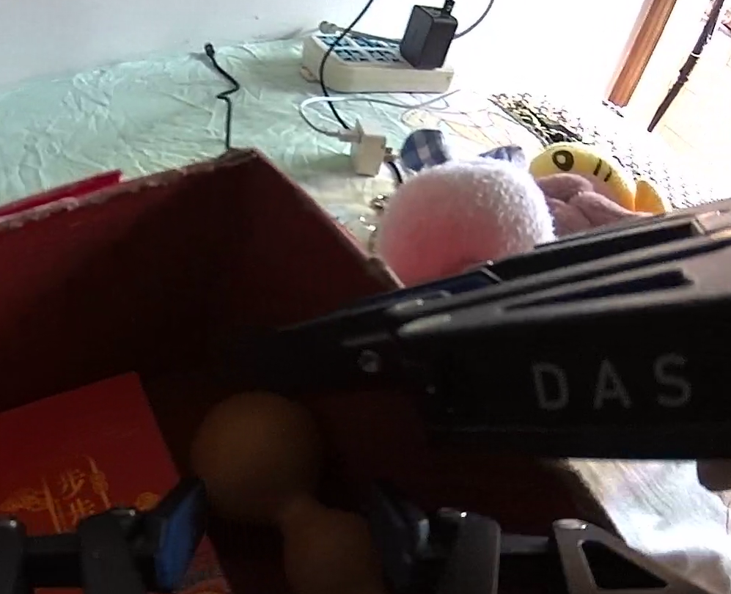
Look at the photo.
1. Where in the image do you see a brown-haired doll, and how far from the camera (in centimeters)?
Not in this picture.
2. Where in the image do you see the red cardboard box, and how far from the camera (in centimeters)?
[131, 220], 17 centimeters
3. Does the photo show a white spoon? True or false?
False.
